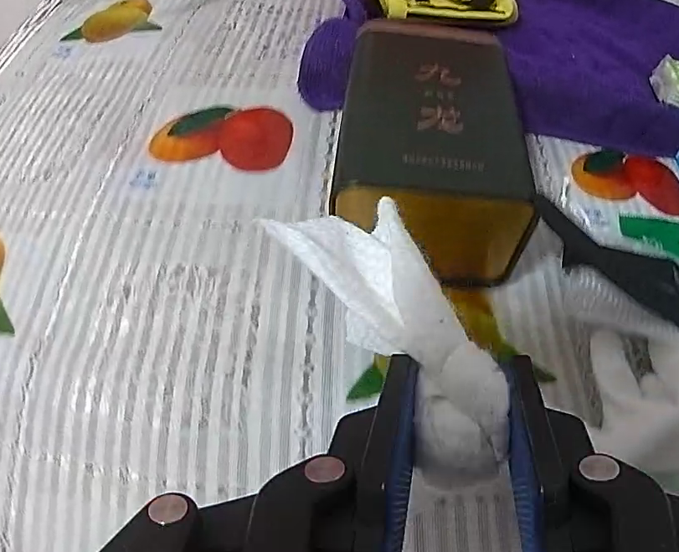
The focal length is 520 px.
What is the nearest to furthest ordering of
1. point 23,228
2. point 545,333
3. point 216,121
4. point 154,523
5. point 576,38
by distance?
1. point 154,523
2. point 545,333
3. point 23,228
4. point 216,121
5. point 576,38

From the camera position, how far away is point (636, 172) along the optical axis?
27.8 centimetres

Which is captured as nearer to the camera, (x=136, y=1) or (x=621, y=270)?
(x=621, y=270)

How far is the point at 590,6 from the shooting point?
383 millimetres

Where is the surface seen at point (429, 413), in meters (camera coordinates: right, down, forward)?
(0.019, 0.031, 0.110)

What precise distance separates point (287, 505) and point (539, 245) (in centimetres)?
21.0

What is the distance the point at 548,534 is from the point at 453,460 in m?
0.040

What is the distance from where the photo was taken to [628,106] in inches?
10.29

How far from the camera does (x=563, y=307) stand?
22.4 cm

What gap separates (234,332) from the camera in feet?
0.701

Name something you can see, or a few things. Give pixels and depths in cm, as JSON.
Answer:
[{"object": "purple towel", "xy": [583, 53], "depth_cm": 34.5}, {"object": "bunched white cloth", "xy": [416, 319], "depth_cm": 12.2}, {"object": "black strap", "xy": [642, 278], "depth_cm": 19.2}]

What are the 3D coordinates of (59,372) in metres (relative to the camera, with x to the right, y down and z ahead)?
(-0.124, 0.042, 0.198)

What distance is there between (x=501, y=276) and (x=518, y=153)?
0.191ft

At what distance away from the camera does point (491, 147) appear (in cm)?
19.1

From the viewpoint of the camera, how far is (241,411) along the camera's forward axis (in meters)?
0.194

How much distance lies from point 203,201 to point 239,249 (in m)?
0.037

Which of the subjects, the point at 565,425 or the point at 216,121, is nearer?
the point at 565,425

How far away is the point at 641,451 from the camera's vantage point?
0.155m
